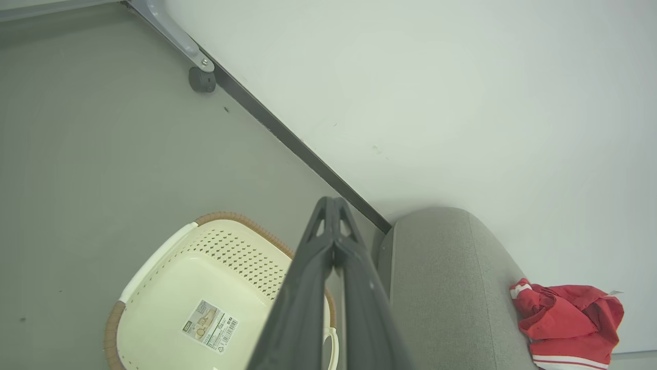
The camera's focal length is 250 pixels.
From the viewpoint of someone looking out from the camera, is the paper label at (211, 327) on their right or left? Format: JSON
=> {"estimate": "left"}
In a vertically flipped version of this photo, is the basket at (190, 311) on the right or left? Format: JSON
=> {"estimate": "left"}
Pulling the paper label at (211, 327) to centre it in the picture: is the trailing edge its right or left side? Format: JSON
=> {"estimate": "left"}
